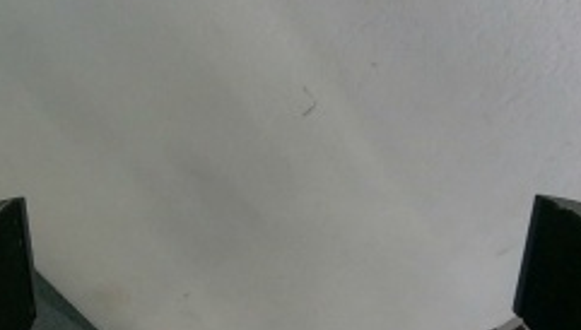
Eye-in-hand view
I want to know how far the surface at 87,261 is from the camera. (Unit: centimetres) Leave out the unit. 15.8
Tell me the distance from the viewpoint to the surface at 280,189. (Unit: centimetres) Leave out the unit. 16.5
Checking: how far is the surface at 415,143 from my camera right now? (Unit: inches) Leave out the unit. 6.7
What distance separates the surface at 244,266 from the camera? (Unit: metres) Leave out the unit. 0.168
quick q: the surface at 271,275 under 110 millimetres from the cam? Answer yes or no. No
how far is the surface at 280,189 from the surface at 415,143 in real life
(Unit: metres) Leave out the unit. 0.044
